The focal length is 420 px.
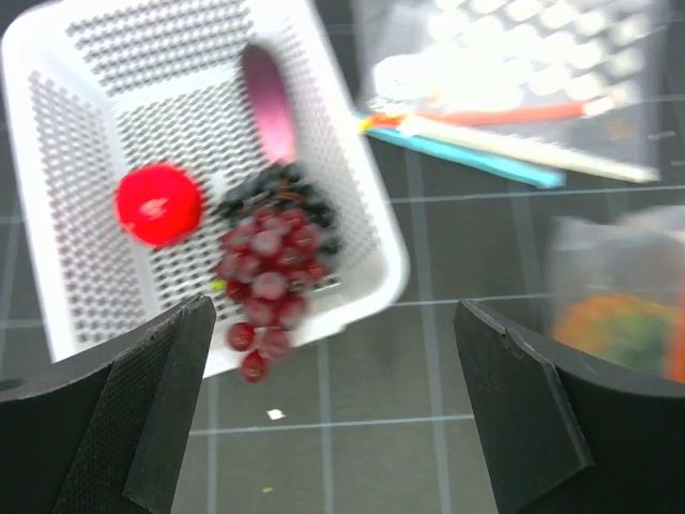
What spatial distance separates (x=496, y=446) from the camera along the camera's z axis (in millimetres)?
113

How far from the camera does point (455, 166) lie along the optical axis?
0.446 metres

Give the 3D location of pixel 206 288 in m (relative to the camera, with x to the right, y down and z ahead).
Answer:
(-0.134, 0.028, 0.408)

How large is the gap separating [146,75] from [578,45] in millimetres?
477

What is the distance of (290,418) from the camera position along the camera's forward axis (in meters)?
0.386

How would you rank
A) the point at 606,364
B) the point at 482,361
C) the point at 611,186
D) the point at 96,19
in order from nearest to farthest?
the point at 606,364
the point at 482,361
the point at 96,19
the point at 611,186

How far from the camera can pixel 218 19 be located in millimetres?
407

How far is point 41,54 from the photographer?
36.1 cm

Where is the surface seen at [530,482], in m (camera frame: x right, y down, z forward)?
(0.042, 0.050, 0.093)

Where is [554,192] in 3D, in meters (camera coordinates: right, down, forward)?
(0.223, -0.071, 0.440)

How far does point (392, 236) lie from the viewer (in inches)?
12.69

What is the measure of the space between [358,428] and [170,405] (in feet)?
0.993

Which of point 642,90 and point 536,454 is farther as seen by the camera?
point 642,90

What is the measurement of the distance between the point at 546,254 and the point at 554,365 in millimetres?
377

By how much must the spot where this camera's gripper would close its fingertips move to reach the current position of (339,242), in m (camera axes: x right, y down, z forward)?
(0.000, -0.034, 0.243)

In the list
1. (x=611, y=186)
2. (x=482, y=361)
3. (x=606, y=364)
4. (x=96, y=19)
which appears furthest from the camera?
(x=611, y=186)

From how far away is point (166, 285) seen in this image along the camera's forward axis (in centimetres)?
40.9

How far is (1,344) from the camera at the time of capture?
1.315 feet

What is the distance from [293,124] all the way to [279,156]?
3.7 cm

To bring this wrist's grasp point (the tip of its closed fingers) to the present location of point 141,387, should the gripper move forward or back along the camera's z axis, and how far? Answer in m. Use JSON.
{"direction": "back", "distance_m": 0.054}

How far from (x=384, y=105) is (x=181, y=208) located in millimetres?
240

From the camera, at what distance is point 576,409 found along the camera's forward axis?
0.075m

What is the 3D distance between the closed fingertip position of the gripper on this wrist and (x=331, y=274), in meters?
0.260

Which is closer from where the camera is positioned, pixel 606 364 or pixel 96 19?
pixel 606 364

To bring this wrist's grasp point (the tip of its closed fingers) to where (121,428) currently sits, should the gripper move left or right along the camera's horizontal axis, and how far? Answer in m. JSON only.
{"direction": "left", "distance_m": 0.043}

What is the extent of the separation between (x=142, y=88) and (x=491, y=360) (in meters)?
0.465
